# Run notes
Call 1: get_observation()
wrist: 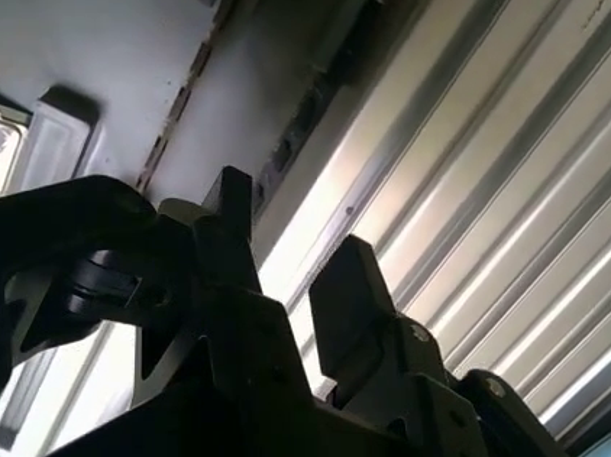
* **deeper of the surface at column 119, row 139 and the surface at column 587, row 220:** The surface at column 587, row 220.
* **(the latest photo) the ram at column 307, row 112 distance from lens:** 181 mm.
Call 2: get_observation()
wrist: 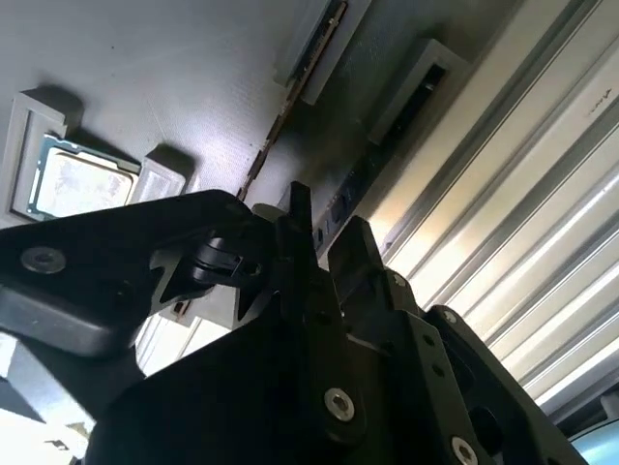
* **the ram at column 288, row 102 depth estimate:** 135 mm.
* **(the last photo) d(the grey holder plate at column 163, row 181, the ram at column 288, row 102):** 58 mm.
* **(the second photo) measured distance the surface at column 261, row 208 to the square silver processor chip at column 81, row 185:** 80 mm.
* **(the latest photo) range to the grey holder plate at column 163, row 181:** 149 mm.
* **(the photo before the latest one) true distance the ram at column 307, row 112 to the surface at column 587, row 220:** 121 mm.
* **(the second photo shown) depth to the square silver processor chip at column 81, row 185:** 151 mm.
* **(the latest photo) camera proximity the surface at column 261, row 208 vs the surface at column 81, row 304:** The surface at column 81, row 304.
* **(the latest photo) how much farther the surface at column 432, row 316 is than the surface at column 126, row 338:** 46 mm.
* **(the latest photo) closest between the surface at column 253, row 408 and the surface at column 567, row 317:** The surface at column 253, row 408.
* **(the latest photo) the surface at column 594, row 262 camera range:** 182 mm.
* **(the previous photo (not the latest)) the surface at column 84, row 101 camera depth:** 179 mm.
